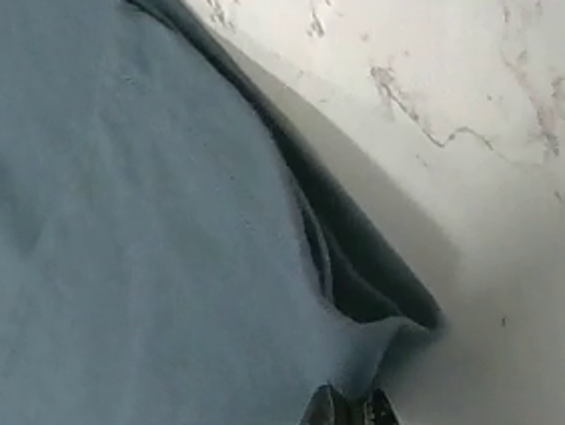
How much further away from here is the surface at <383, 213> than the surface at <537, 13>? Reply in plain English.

Taking the surface at <537, 13> as the reference, the surface at <383, 213> is farther away by 25 millimeters.

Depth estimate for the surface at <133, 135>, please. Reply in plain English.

Measured from the camera, the surface at <133, 135> is 199 millimeters away.

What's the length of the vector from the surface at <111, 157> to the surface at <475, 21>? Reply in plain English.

The actual distance between the surface at <111, 157> and the surface at <475, 21> is close to 108 millimeters.

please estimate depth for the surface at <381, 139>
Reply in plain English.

In this image, the depth of the surface at <381, 139> is roughly 147 millimeters.

